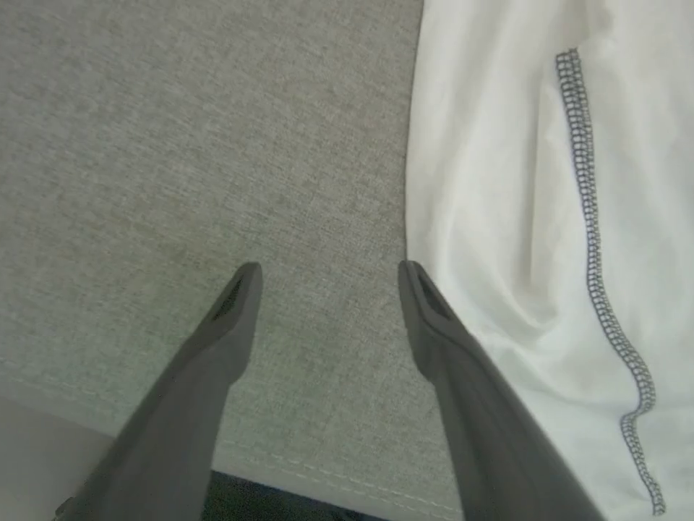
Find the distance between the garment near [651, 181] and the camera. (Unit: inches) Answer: 6.9 inches
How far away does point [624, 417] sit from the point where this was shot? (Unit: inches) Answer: 6.8 inches
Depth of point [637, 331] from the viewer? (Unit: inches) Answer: 6.8 inches
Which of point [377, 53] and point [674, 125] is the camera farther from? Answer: point [674, 125]
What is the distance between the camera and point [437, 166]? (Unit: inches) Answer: 5.8 inches
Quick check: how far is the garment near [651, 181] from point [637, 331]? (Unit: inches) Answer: 2.8 inches
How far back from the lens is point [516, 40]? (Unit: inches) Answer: 6.2 inches
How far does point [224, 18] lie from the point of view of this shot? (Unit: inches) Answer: 4.8 inches
